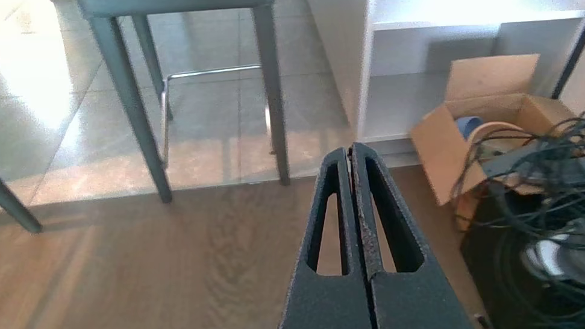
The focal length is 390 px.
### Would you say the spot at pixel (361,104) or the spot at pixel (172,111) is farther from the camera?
the spot at pixel (172,111)

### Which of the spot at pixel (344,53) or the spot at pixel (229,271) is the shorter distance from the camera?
the spot at pixel (229,271)

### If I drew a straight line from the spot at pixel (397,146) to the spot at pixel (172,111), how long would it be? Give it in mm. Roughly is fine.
821 mm

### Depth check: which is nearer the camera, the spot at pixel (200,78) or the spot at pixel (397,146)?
the spot at pixel (397,146)

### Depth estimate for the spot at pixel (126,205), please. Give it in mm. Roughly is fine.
1134 mm

